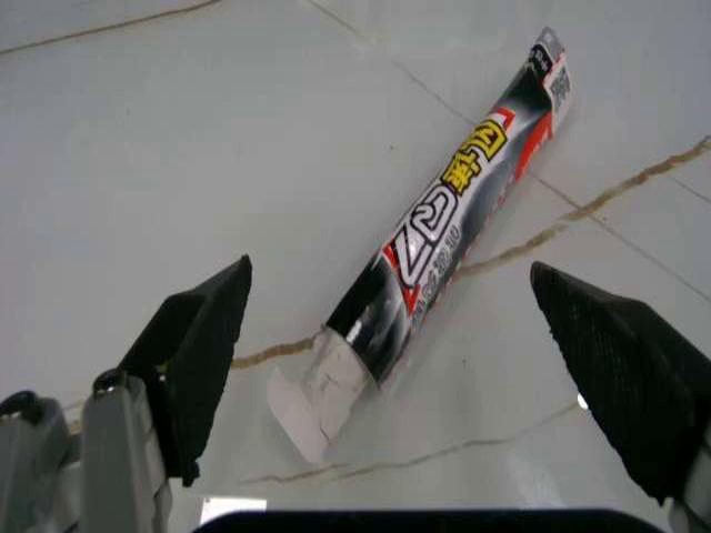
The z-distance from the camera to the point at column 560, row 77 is 7.6 in.
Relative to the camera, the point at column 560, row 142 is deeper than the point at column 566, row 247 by 1.0 in.
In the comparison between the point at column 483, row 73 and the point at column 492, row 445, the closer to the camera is the point at column 492, row 445.
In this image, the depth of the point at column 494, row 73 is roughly 8.9 in.
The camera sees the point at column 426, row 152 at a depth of 8.2 in.
